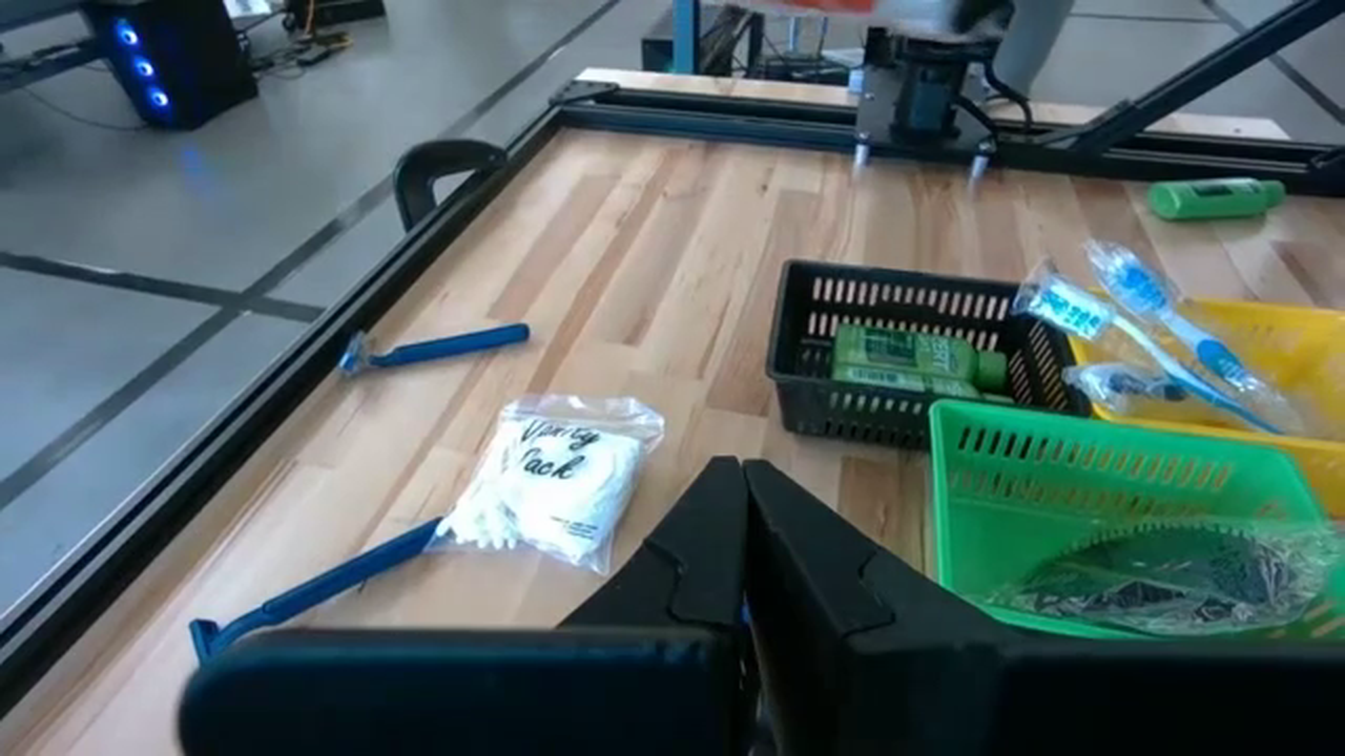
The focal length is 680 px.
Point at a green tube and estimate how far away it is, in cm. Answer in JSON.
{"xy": [871, 347], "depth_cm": 40.3}
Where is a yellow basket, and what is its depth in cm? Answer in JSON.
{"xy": [1287, 339], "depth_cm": 37.9}
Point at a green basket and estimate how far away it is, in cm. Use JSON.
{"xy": [1047, 479], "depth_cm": 33.0}
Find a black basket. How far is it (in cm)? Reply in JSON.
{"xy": [833, 295], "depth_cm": 42.5}
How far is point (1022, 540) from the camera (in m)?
0.327
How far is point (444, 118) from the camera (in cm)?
301.1
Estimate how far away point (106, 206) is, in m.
2.440
